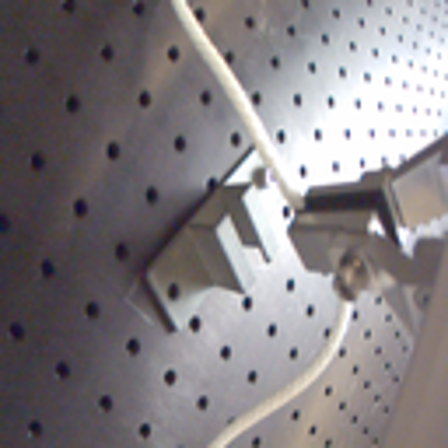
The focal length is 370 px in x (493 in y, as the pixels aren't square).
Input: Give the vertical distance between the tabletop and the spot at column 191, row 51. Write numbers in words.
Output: Zero centimetres.
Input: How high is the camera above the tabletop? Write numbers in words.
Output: Sixteen centimetres.
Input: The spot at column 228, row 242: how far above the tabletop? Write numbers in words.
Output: Three centimetres.
